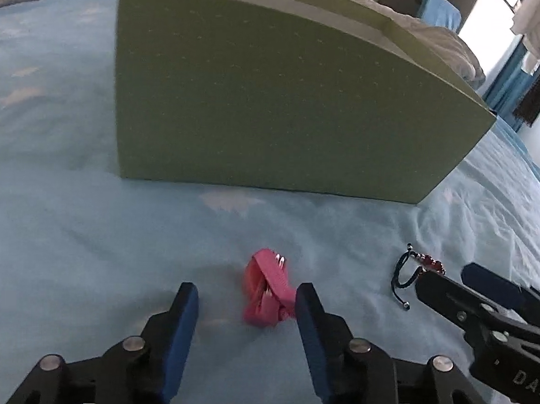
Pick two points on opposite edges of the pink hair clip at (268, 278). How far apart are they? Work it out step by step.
True size ~ 3.5 cm
Edge pixels: (268, 248), (269, 326)
Size in the image = sqrt((269 - 268)**2 + (326 - 248)**2) = 78 px
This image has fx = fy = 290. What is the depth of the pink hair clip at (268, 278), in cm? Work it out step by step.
Depth = focal length * true size / size in the image = 290 * 3.5 / 78 = 13.0 cm
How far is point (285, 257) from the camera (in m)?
0.15
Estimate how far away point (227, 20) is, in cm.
8.8
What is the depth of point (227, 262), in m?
0.14
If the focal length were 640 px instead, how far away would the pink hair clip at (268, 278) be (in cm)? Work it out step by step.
Depth = focal length * true size / size in the image = 640 * 3.5 / 78 = 28.7 cm
